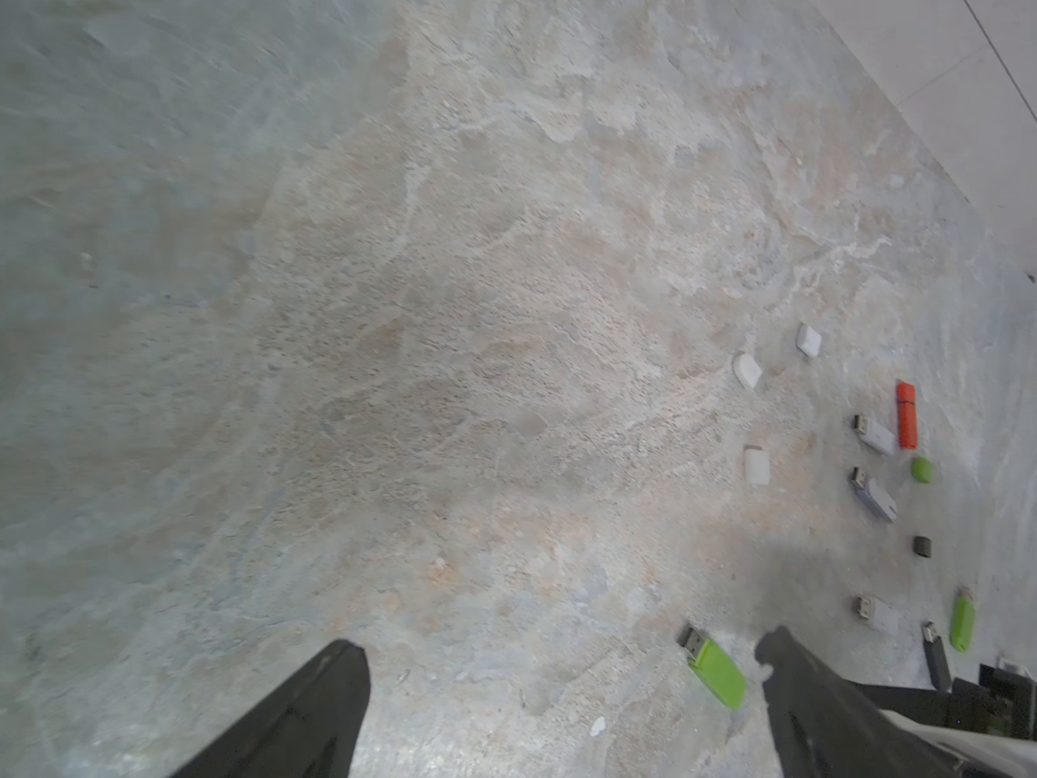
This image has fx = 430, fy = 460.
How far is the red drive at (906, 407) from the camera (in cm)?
35.2
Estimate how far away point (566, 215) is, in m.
0.229
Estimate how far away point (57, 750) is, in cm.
12.2
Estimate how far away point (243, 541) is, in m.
0.148
